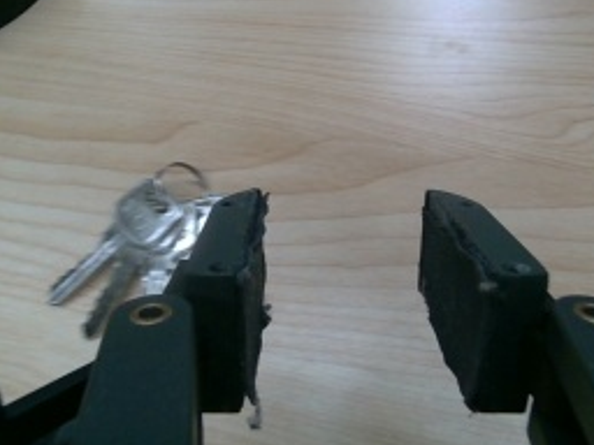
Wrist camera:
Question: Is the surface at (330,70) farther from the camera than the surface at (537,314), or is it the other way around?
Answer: the surface at (330,70)

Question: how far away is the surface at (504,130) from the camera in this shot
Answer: 192 mm

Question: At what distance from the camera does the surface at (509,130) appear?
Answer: 192 mm

